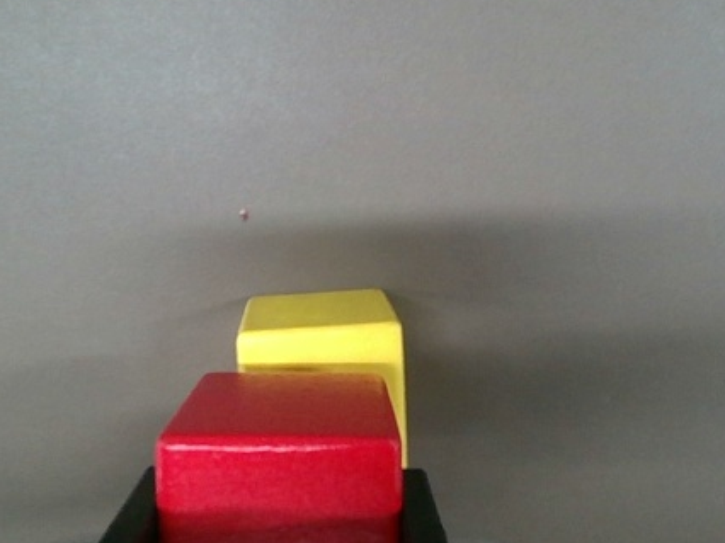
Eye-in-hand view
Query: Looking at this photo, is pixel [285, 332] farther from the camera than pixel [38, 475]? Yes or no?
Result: no
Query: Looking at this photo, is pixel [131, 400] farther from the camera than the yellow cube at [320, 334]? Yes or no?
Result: yes
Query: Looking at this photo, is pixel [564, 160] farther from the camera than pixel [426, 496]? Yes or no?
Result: yes
